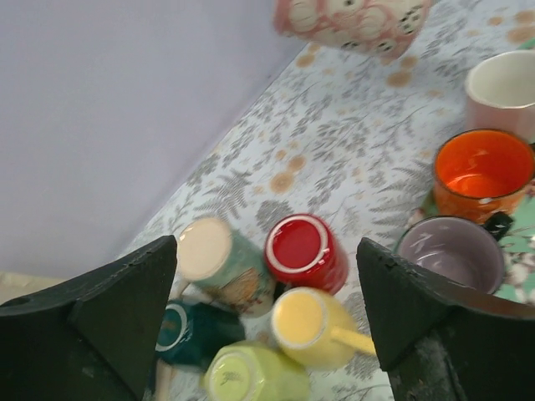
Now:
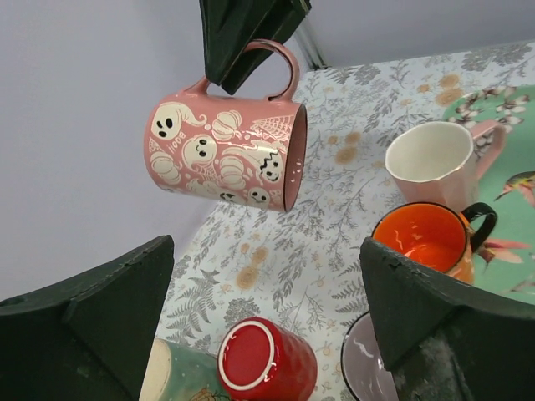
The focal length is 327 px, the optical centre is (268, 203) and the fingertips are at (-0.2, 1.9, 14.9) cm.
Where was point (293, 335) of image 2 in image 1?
[333, 236]
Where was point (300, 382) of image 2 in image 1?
[337, 275]
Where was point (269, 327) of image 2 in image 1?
[320, 222]
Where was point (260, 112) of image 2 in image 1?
out of view
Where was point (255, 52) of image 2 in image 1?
out of view
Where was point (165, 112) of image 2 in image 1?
out of view
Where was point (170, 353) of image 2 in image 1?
[229, 231]
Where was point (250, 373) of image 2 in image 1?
[300, 259]
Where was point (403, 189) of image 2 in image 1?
[477, 113]
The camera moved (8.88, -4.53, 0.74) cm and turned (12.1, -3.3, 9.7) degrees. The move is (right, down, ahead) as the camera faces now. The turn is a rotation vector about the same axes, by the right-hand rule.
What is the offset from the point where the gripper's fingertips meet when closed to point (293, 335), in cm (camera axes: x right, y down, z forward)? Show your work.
Match in image 1: (333, 236)
Lens distortion: small
Corrected for the turn = (333, 236) rotated by (-12.1, 3.3, -9.7) degrees = (367, 295)
Shift in x = 367 - 293 = 74 px
Pixels from centre = 367 - 268 = 99 px
Depth = (focal length × move right - pixels from centre × move ahead) / shift = (327 × 8.88 - 99 × 0.74) / 74 = (2903.76 - 73.26) / 74 = 2830.5 / 74 = 38.2 cm
Right of the camera = (x - centre x) × depth / focal length = (293 - 268) × 38.2 / 327 = 2.9 cm
Down from the camera = (y - centre y) × depth / focal length = (335 - 203) × 38.2 / 327 = 15.4 cm
From the fingertips = (right, down, depth) - fingertips = (2.9, 15.4, 38.2) - (-0.2, 1.9, 14.9) = (3.1, 13.5, 23.3) cm
Would closing now pinch that exact spot? no
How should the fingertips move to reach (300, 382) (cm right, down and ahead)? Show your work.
Match in image 1: (337, 275)
Lens distortion: small
Corrected for the turn = (337, 275) rotated by (-12.1, 3.3, -9.7) degrees = (381, 338)
Shift in x = 381 - 300 = 81 px
Pixels from centre = 381 - 268 = 113 px
Depth = (focal length × move right - pixels from centre × move ahead) / shift = (327 × 8.88 - 113 × 0.74) / 81 = (2903.76 - 83.62) / 81 = 2820.14 / 81 = 34.8 cm
Right of the camera ≈ 3.4 cm
Down from the camera ≈ 19.2 cm
From the fingertips = (right, down, depth) - fingertips = (3.4, 19.2, 34.8) - (-0.2, 1.9, 14.9) = (3.6, 17.3, 19.9) cm
Would closing now pinch that exact spot? no
